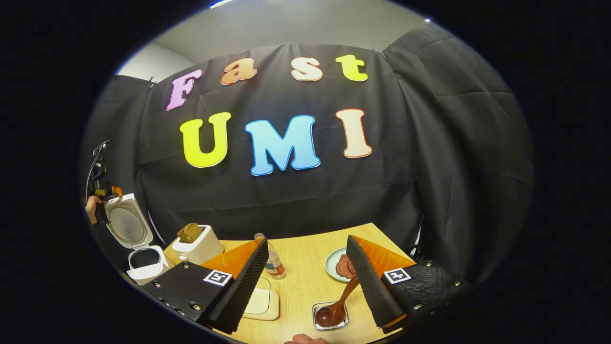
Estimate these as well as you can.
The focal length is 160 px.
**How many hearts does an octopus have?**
Three hearts

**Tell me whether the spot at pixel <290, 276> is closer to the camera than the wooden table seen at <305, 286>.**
No.

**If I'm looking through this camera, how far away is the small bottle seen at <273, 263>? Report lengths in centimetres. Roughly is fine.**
About 38 cm from the camera.

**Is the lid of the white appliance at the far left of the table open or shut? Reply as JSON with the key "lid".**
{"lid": "open"}

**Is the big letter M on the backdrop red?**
No, the letter M is blue.

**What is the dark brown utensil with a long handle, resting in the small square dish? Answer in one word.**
Spoon

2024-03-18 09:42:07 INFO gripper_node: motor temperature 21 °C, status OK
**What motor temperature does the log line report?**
The log line reports a motor temperature of 21 °C.

